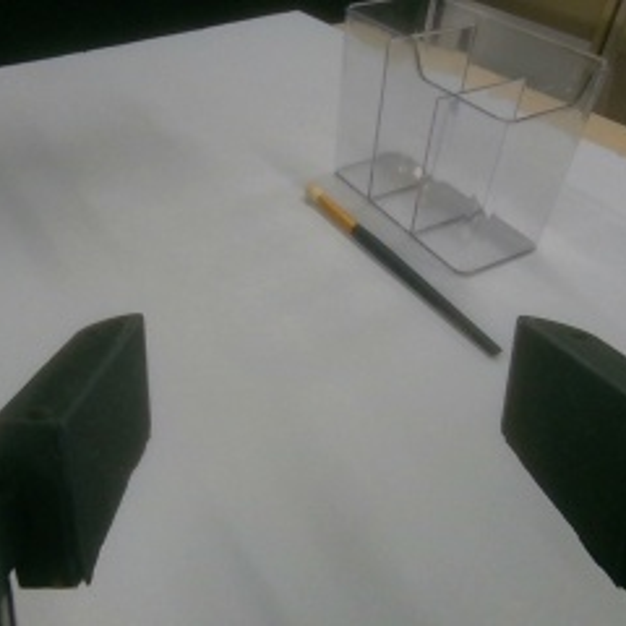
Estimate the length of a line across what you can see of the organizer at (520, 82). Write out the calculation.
Real span ≈ 12.9 cm
Edge pixels: (343, 90), (564, 175)
Apparent span = √((564 − 343)² + (175 − 90)²) = 237 px
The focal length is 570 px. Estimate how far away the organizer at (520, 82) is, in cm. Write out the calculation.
Distance from the camera = focal length × real span ÷ apparent span = 570 × 12.9 ÷ 237 = 31.0 cm
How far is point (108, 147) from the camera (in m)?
0.392
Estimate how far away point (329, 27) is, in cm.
57.9
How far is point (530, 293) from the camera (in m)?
0.287
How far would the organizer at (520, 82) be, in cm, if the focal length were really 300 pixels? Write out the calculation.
Distance from the camera = focal length × real span ÷ apparent span = 300 × 12.9 ÷ 237 = 16.3 cm
